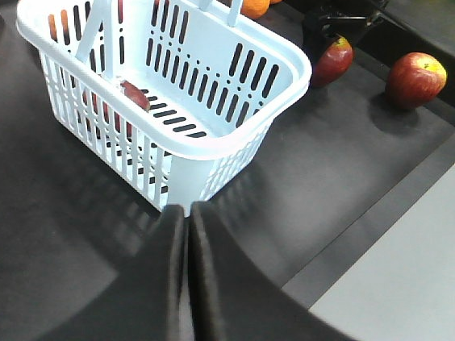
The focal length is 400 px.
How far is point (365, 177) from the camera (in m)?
0.505
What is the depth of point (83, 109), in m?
0.412
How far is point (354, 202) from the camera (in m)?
0.474
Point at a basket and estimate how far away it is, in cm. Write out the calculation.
Pixel: (217, 75)
Opposite edges: (65, 126), (256, 24)
Apparent size = √((256 − 65)² + (126 − 24)²) = 217 px
Real size ≈ 24.4 cm
Depth = focal length × real size ÷ apparent size = 400 × 24.4 ÷ 217 = 45.0 cm
